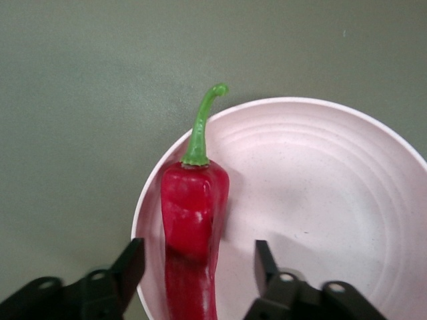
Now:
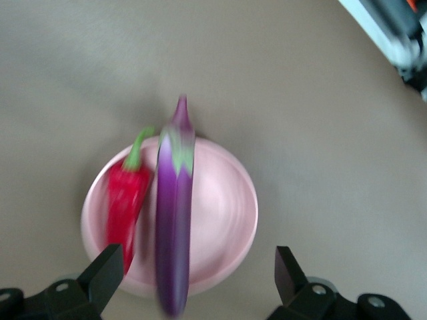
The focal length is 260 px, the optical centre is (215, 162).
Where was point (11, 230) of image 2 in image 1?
hidden
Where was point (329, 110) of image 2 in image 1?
out of view
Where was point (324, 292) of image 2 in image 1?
on the gripper
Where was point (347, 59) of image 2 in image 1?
out of view
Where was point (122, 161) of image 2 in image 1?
[181, 155]
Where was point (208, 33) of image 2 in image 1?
out of view
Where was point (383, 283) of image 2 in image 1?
out of view
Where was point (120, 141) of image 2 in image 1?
[177, 131]
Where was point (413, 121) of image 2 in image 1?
out of view
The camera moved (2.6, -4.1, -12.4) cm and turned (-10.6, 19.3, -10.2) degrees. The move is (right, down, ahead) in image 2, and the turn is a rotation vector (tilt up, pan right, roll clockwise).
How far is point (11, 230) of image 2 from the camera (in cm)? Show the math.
Match in image 1: hidden, so can't triangulate
Depth by eye ≈ 28.8 cm
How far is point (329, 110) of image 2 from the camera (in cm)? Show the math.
Match in image 1: out of view, so can't triangulate
Depth by eye ≈ 32.6 cm
